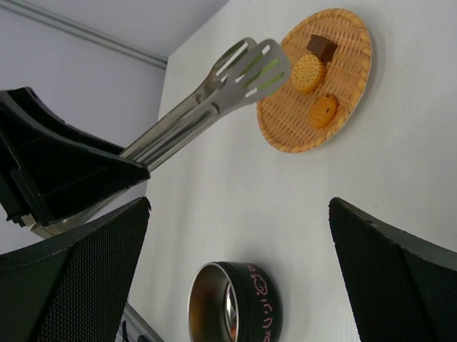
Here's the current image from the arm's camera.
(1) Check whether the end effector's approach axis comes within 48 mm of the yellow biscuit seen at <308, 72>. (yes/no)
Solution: no
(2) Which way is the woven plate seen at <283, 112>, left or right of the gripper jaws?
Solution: Right for the woven plate.
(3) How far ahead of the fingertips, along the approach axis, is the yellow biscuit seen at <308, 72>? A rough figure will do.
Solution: 238 mm ahead.
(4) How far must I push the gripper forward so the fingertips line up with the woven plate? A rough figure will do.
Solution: 227 mm forward.
